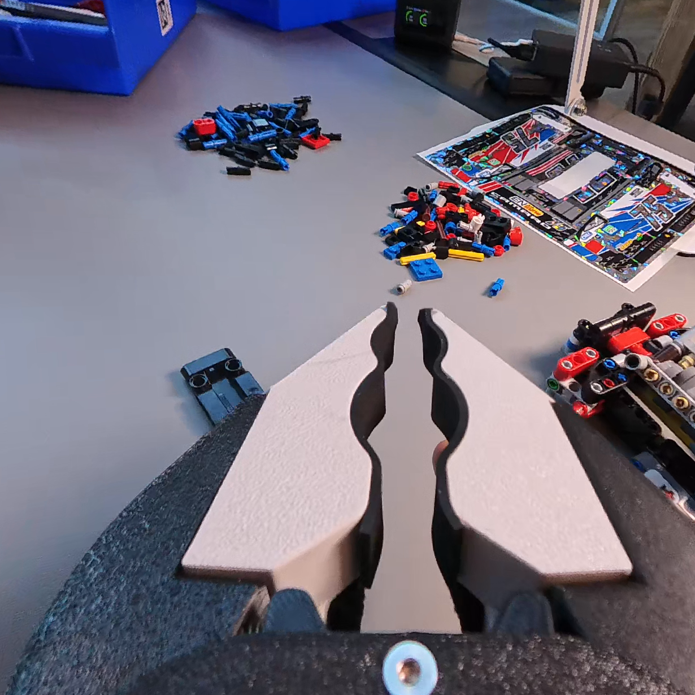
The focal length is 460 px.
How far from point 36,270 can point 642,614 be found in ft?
0.990

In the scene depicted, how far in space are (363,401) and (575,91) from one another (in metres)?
0.447

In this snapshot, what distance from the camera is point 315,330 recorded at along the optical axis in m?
0.243

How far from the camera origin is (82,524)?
178 millimetres

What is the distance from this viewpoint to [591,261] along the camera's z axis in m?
0.288

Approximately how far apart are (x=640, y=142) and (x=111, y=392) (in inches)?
19.34

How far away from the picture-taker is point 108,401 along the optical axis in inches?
8.37

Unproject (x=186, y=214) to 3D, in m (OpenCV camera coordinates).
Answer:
(-0.097, -0.085, 0.308)

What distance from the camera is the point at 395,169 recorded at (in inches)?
14.19

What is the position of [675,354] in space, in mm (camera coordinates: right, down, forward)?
(155, 3, 192)

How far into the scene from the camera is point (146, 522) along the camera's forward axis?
74mm

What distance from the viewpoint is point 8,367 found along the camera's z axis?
22.5 centimetres

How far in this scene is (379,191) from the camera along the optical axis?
33.6 centimetres

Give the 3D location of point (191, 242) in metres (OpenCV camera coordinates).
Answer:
(-0.089, -0.063, 0.289)

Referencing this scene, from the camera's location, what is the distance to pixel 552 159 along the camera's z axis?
14.49 inches
